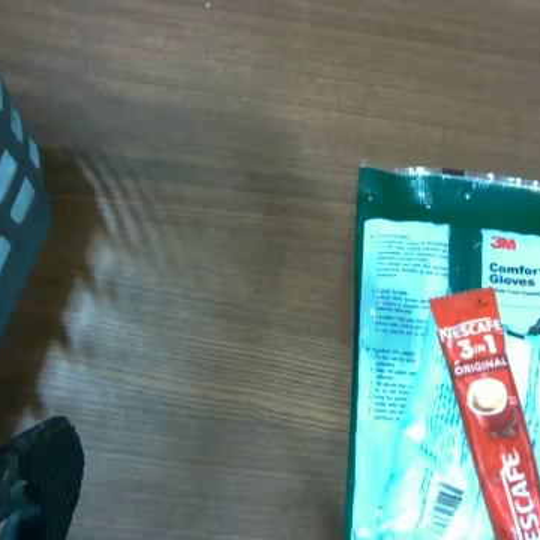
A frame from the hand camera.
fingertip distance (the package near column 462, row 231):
0.220 m
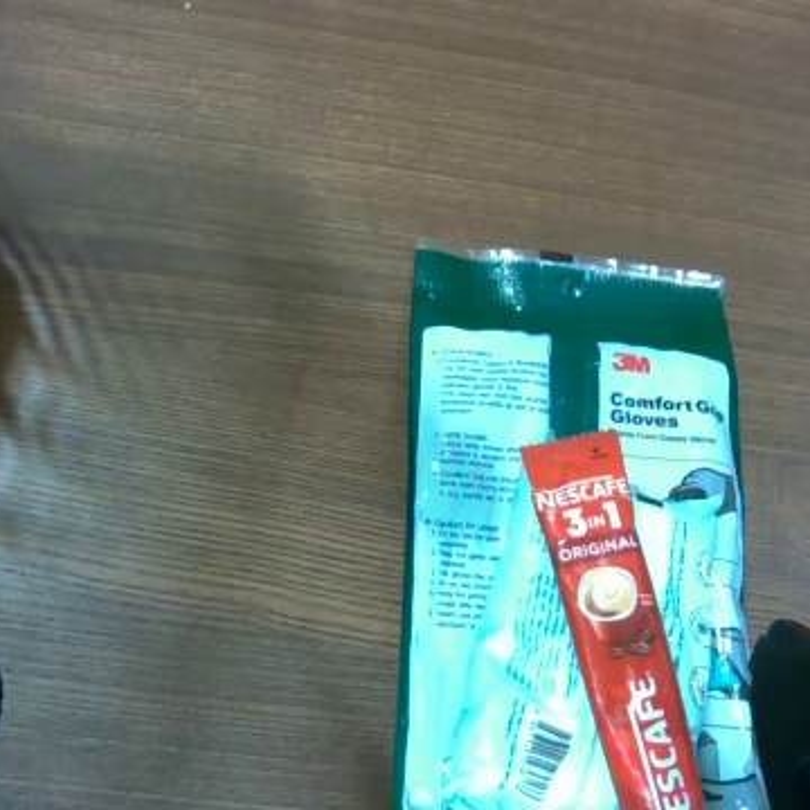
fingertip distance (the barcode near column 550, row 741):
0.152 m
